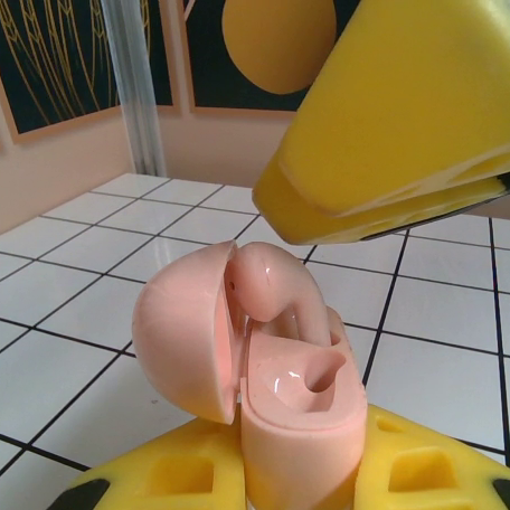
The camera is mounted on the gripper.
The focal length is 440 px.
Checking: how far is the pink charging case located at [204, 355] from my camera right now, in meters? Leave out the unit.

0.070

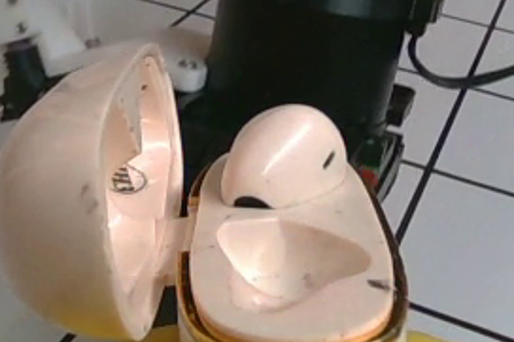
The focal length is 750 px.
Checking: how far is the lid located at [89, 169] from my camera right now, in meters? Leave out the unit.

0.061

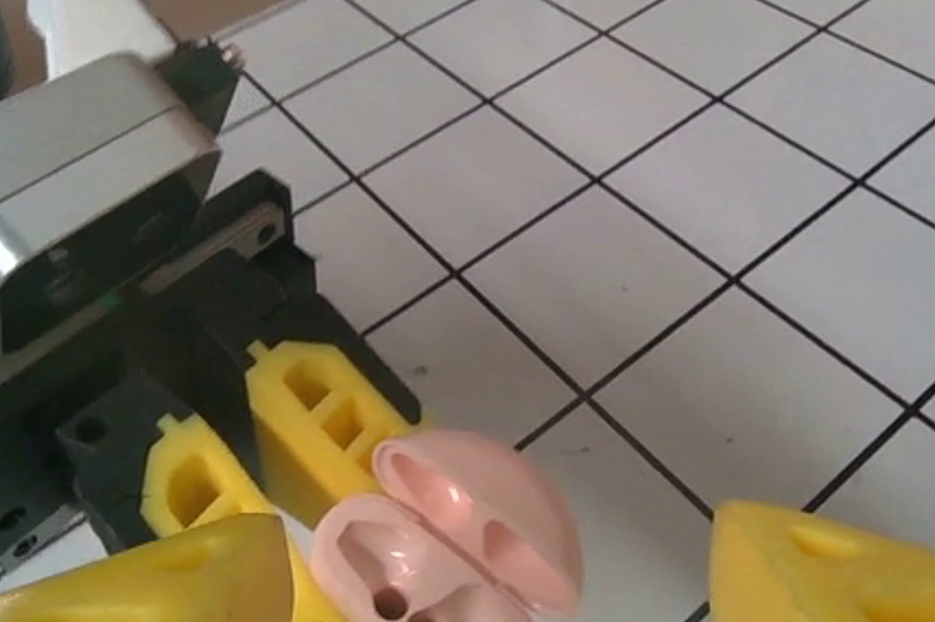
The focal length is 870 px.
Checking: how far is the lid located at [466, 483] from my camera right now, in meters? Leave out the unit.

0.156

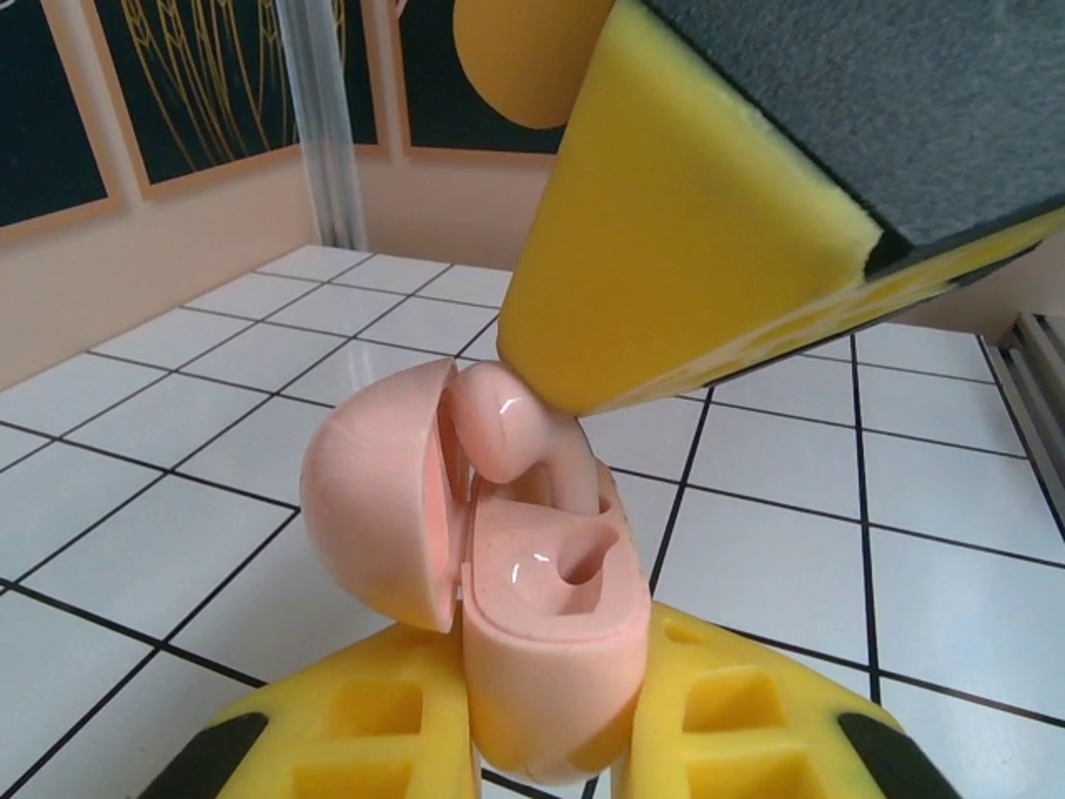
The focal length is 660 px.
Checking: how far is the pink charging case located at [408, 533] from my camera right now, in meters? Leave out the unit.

0.069

